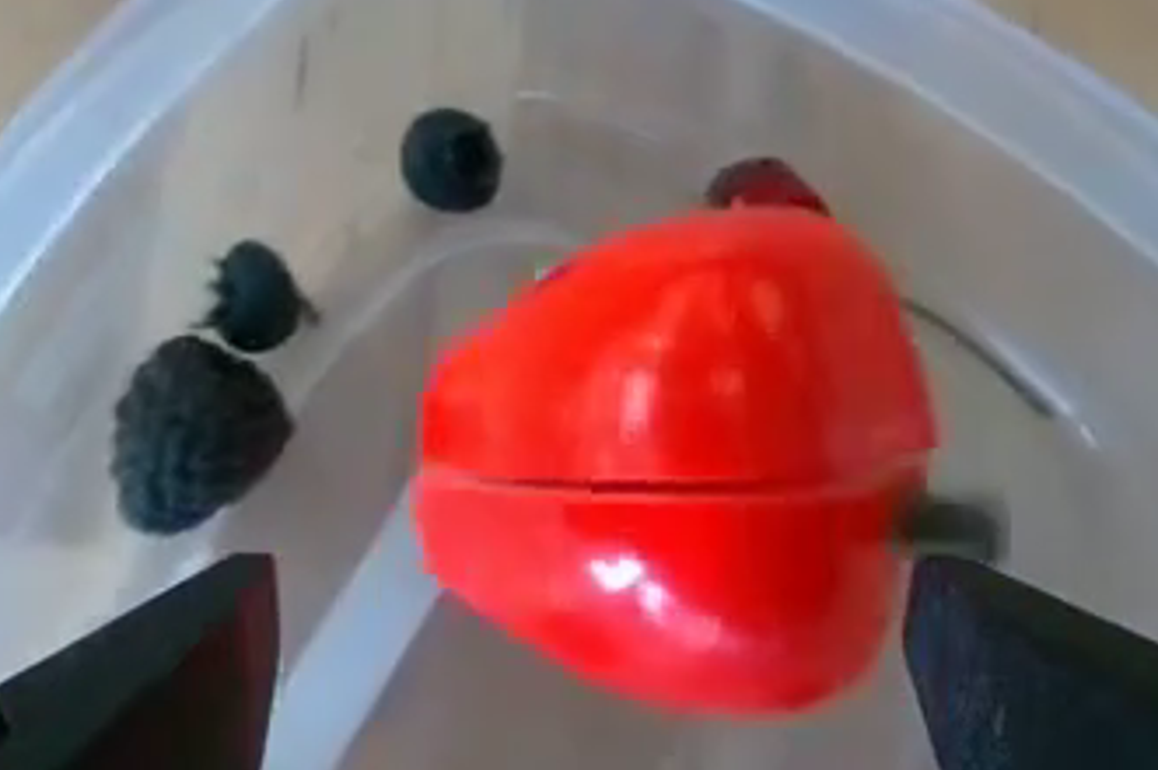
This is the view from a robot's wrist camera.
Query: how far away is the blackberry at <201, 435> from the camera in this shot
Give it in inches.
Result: Roughly 6.0 in.
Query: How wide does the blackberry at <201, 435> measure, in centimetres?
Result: About 2.6 cm across.
